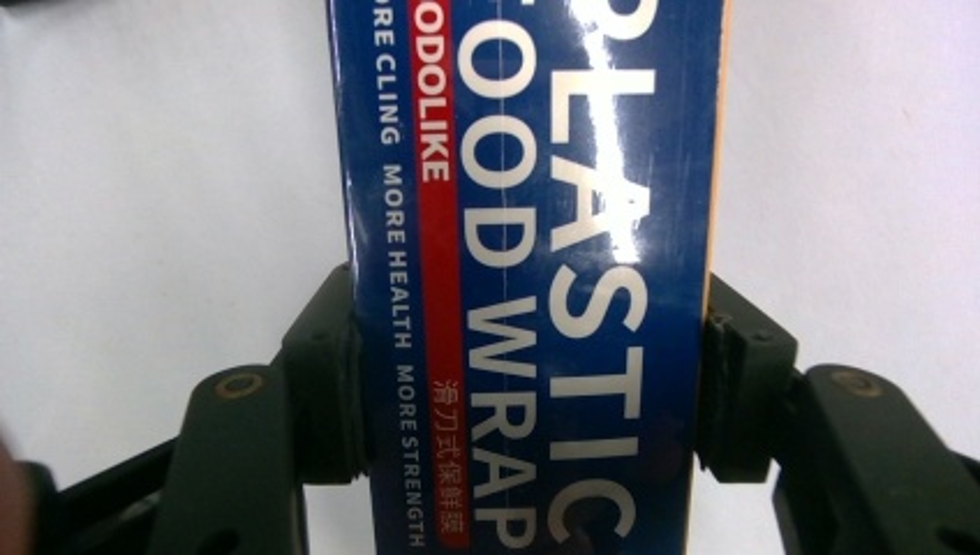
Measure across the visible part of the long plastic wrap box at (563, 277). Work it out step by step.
Actual size: about 5.5 cm
Opposite edges: (357, 277), (703, 277)
Size in the image = 703 - 357 = 346 px
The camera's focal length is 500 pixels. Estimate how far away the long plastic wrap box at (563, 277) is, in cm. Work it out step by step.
Distance = focal length * actual size / size in the image = 500 * 5.5 / 346 = 7.9 cm
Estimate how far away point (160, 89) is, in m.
0.201
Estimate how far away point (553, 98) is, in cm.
7.3
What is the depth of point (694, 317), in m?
0.081
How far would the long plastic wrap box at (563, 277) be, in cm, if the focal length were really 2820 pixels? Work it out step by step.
Distance = focal length * actual size / size in the image = 2820 * 5.5 / 346 = 44.8 cm
